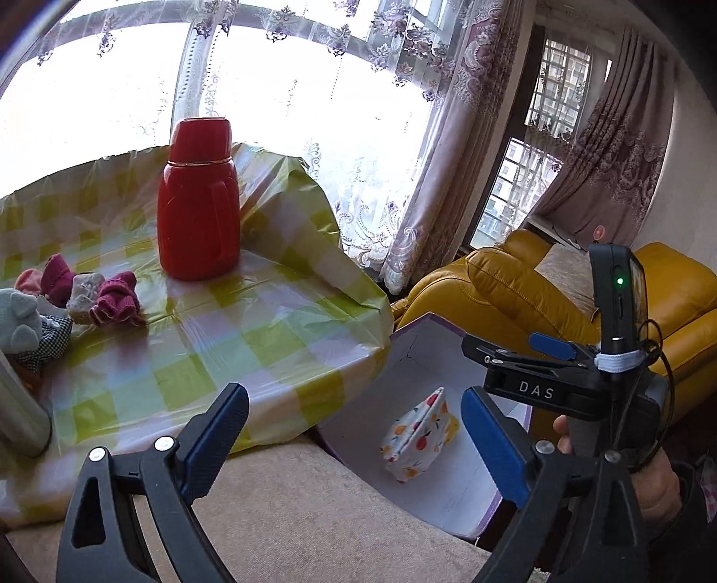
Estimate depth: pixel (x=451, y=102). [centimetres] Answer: The camera is 85.7 centimetres from pixel (x=451, y=102).
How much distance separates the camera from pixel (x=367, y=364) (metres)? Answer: 0.312 metres, roughly.
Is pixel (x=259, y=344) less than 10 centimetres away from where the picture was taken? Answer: no
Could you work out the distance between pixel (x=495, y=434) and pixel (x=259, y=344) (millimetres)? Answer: roughly 269 millimetres
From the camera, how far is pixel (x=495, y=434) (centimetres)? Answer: 7.4 centimetres from the camera.
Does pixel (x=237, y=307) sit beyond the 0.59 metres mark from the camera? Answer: no
